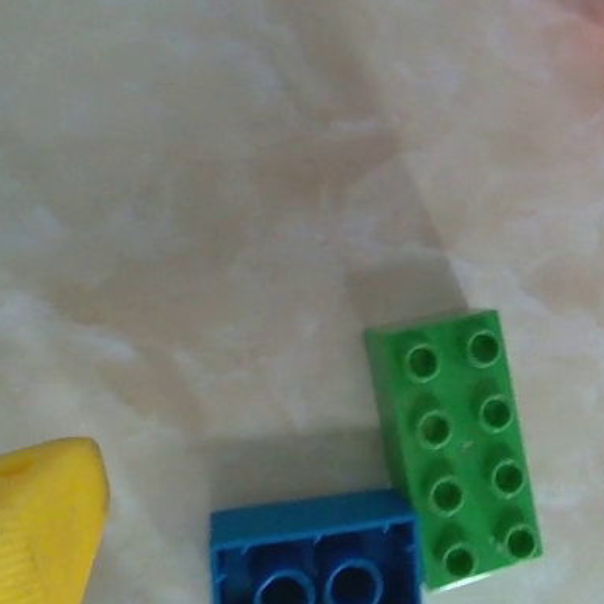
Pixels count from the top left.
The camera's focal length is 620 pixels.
If the arm is centered on the green brick at pixel x=456, y=450 and needs to be centered on the upturned blue brick at pixel x=316, y=556, does it move right or left in the camera view?
Left
For a viewer looking at a mirror reflection of this photo, which item sits on the right-hand side, the green brick at pixel x=456, y=450 or the upturned blue brick at pixel x=316, y=556?
The upturned blue brick
